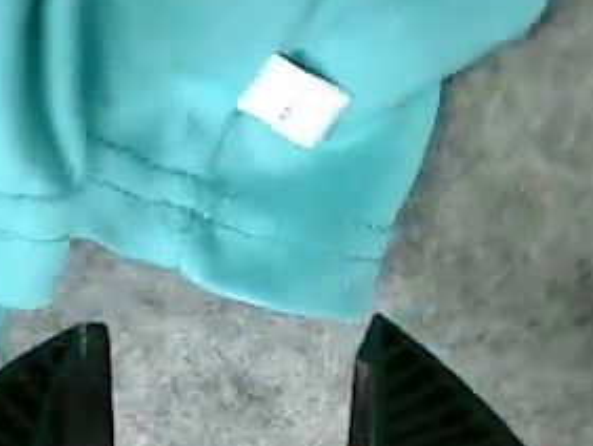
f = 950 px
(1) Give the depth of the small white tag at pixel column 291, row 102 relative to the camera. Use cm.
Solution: 16.8cm
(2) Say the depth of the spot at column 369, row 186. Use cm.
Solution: 17.6cm
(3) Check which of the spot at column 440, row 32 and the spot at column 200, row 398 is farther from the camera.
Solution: the spot at column 200, row 398
